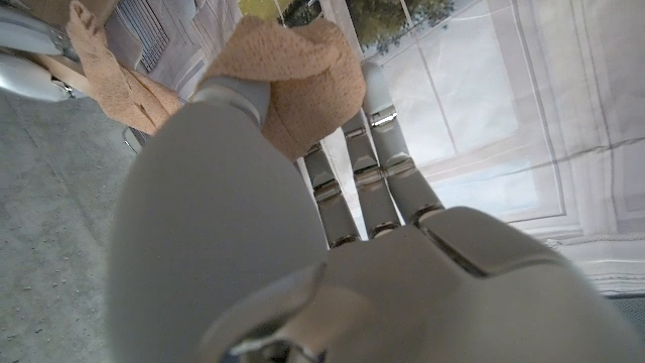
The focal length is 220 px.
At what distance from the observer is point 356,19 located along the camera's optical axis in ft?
1.15

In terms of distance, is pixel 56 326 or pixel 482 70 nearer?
pixel 482 70

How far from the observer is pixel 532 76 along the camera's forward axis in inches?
10.84

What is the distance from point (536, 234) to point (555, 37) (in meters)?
0.26

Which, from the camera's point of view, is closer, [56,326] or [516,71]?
[516,71]

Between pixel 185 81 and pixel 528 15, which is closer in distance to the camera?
pixel 528 15

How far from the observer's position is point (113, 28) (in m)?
0.61

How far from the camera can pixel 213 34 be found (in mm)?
520

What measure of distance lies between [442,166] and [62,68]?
523 millimetres

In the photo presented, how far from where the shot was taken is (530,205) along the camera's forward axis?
340 mm

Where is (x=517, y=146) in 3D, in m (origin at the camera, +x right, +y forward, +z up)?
(0.274, 0.308, 0.050)

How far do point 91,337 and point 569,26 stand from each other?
109.6cm

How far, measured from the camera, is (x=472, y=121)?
1.029 ft

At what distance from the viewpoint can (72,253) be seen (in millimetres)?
613

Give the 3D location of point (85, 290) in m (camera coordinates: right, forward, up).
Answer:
(-0.637, 0.616, -0.262)

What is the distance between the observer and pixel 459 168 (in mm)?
346

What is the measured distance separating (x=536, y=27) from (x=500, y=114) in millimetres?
90
